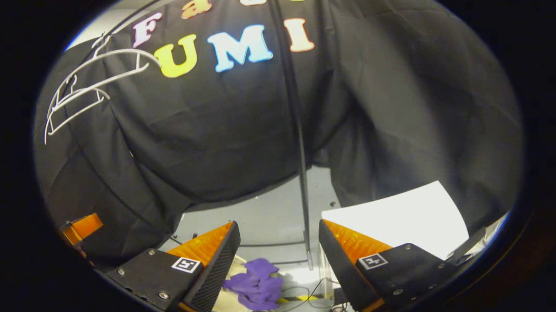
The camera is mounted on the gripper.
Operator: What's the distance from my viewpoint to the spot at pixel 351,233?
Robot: 112mm
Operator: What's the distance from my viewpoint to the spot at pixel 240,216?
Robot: 1259mm
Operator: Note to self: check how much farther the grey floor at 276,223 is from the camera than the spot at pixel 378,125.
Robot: 371mm
